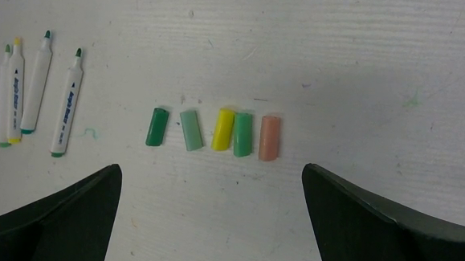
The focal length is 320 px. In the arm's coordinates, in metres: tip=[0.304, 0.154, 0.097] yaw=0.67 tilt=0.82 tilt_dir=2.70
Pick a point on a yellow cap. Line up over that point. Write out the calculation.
Yellow cap: at (222, 131)
Spot straight below the gripper: (262, 127)
Gap right in the image ≈ -0.029 m
Gap up in the image ≈ -0.004 m
Image right, in the arm's axes = (cos(yaw), sin(yaw)) = (cos(0.67), sin(0.67)) = (0.784, 0.621)
Image up, in the arm's axes = (-sin(yaw), cos(yaw)) = (-0.621, 0.784)
Move = gap right · image right + gap up · image up = -0.029 · (0.784, 0.621) + (-0.004) · (-0.621, 0.784) = (-0.020, -0.021) m
New position = tip + move = (0.304, 0.154) + (-0.020, -0.021) = (0.284, 0.133) m
Length of the move = √((-0.020)² + (-0.021)²) = 0.029 m
Already lined up (within 0.02 m)? 0.029 ≥ 0.02, so no
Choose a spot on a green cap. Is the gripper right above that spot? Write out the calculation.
Green cap: at (189, 116)
Spot straight below the gripper: (262, 127)
Gap right in the image ≈ -0.058 m
Gap up in the image ≈ 0.004 m
Image right, in the arm's axes = (cos(yaw), sin(yaw)) = (cos(0.67), sin(0.67)) = (0.784, 0.621)
Image up, in the arm's axes = (-sin(yaw), cos(yaw)) = (-0.621, 0.784)
Move = gap right · image right + gap up · image up = -0.058 · (0.784, 0.621) + 0.004 · (-0.621, 0.784) = (-0.048, -0.033) m
New position = tip + move = (0.304, 0.154) + (-0.048, -0.033) = (0.256, 0.121) m
Length of the move = √((-0.048)² + (-0.033)²) = 0.058 m
Lined up (within 0.02 m)? 0.058 ≥ 0.02, so no
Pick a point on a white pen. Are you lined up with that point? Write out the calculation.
White pen: at (34, 99)
Spot straight below the gripper: (262, 127)
Gap right in the image ≈ -0.233 m
Gap up in the image ≈ 0.012 m
Image right, in the arm's axes = (cos(yaw), sin(yaw)) = (cos(0.67), sin(0.67)) = (0.784, 0.621)
Image up, in the arm's axes = (-sin(yaw), cos(yaw)) = (-0.621, 0.784)
Move = gap right · image right + gap up · image up = -0.233 · (0.784, 0.621) + 0.012 · (-0.621, 0.784) = (-0.190, -0.135) m
New position = tip + move = (0.304, 0.154) + (-0.190, -0.135) = (0.114, 0.019) m
Length of the move = √((-0.190)² + (-0.135)²) = 0.233 m
Lined up (within 0.02 m)? 0.233 ≥ 0.02, so no
